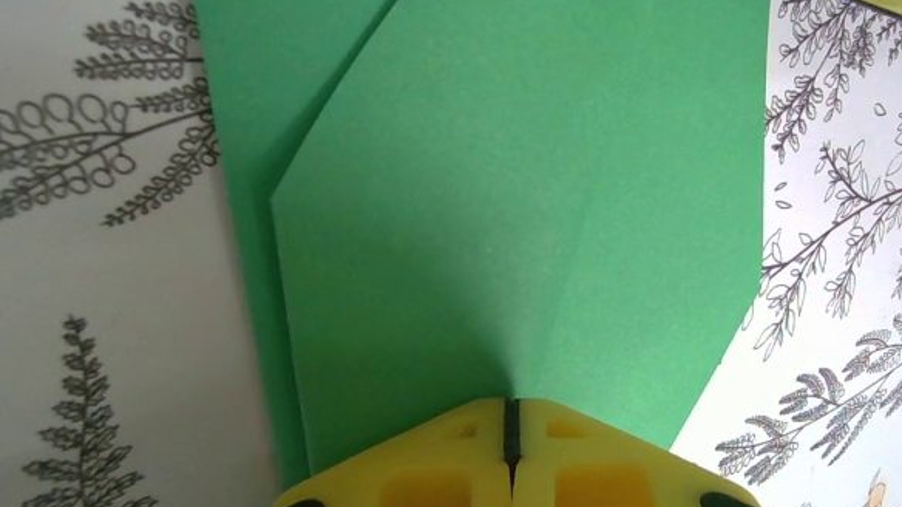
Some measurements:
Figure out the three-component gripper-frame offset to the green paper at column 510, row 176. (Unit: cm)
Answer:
left by 0.0, then up by 3.8, then forward by 1.0
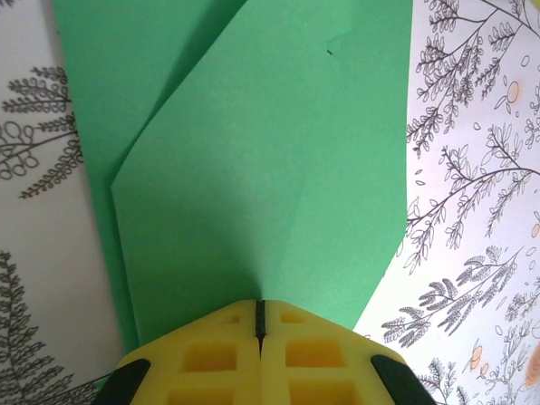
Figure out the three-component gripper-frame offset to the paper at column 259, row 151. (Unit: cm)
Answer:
left by 0.0, then up by 4.3, then forward by 1.0
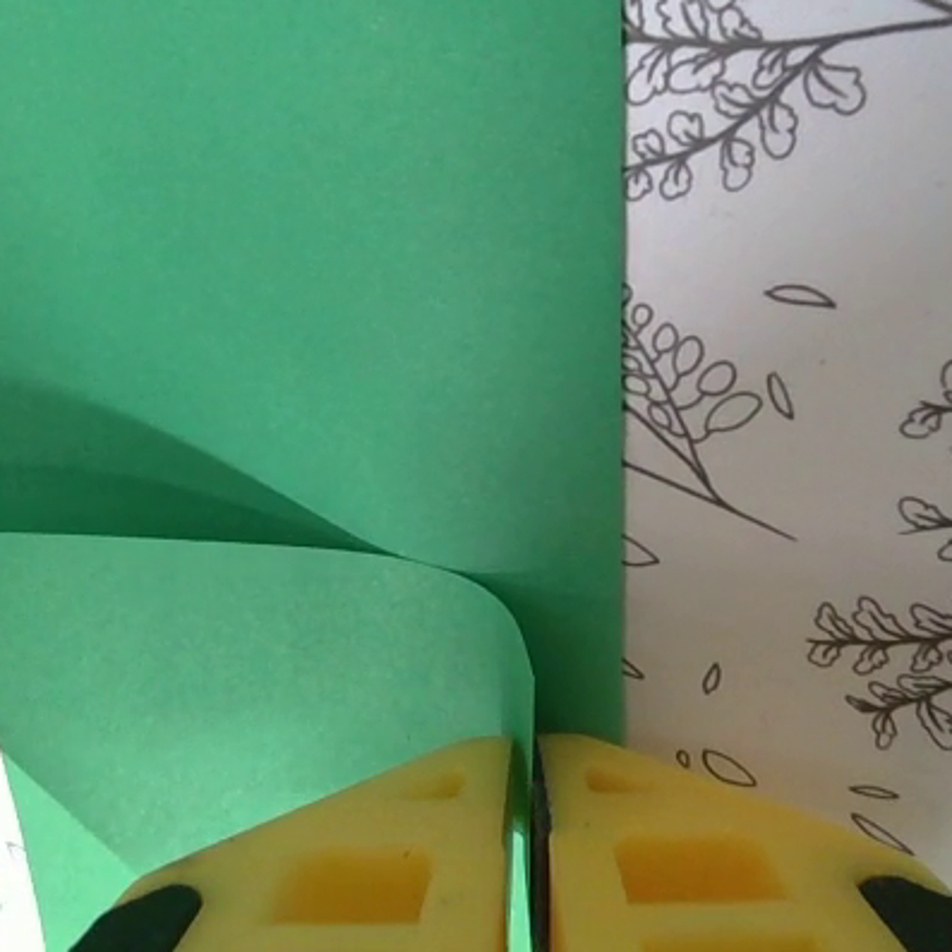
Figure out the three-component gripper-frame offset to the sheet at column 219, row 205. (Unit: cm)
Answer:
left by 2.9, then up by 5.3, then forward by 1.9
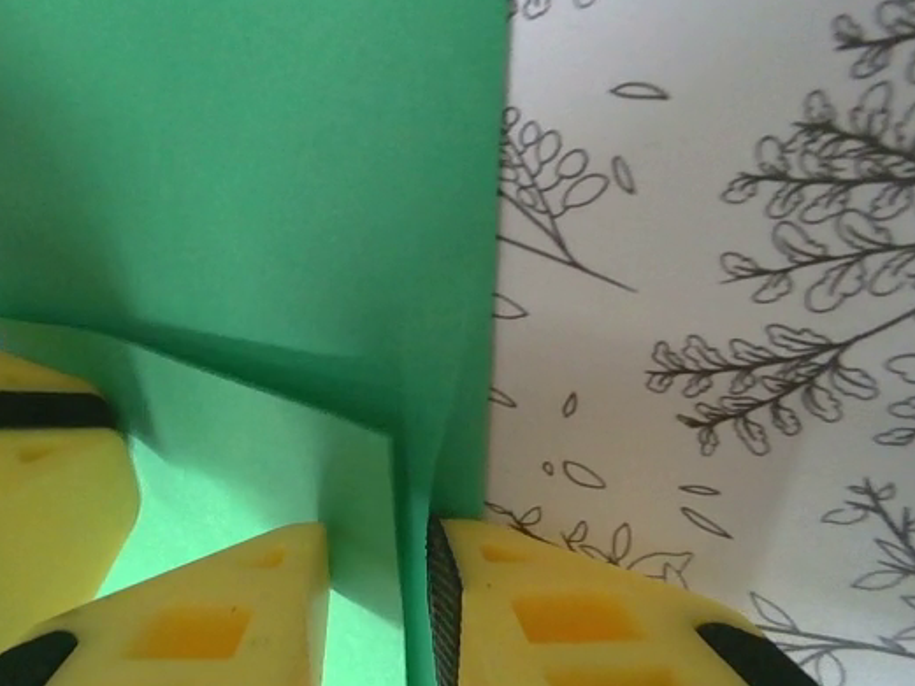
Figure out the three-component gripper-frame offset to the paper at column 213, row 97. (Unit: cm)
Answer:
left by 2.1, then up by 5.7, then forward by 1.7
